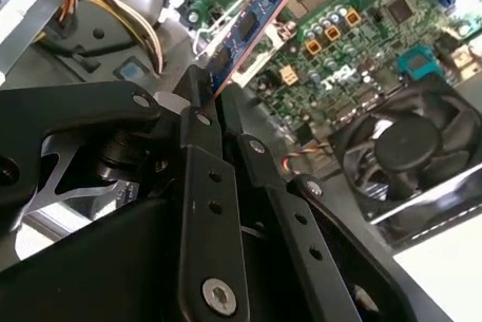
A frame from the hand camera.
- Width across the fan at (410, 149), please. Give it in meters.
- 0.091 meters.
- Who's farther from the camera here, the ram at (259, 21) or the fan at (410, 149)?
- The fan.
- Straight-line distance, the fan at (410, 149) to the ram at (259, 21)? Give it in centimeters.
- 19.5 centimeters.
